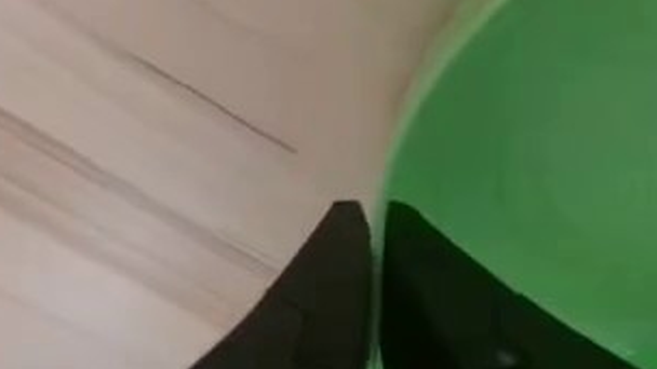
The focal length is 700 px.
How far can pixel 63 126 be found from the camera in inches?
6.68

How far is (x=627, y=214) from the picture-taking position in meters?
0.159

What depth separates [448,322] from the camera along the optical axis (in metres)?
0.069

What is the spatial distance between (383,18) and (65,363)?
0.138 meters

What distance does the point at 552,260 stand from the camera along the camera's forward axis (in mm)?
164

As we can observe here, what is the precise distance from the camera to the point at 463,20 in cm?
13.7

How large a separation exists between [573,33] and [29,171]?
13.4 centimetres

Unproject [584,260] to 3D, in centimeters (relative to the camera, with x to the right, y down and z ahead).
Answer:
(5.9, 1.7, 16.5)

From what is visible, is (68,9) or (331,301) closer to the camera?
(331,301)

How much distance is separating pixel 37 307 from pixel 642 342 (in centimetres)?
16.0

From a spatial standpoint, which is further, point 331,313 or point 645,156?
point 645,156

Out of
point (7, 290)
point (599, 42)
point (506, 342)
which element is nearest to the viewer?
point (506, 342)

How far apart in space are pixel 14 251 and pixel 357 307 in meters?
0.150

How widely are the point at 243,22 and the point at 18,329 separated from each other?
116 mm

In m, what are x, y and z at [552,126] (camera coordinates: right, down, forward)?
(0.047, -0.012, 0.148)

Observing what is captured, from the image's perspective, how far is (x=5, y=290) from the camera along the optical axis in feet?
0.648

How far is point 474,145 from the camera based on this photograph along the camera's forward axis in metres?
0.149

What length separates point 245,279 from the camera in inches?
7.43

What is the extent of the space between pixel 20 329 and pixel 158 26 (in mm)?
104

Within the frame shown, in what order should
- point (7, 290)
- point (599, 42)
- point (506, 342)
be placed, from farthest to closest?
point (7, 290) → point (599, 42) → point (506, 342)

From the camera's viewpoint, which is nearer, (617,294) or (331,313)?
(331,313)

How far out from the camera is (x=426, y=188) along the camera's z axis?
0.151 m

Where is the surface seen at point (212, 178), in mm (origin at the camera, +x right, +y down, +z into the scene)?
(-29, -2, 174)
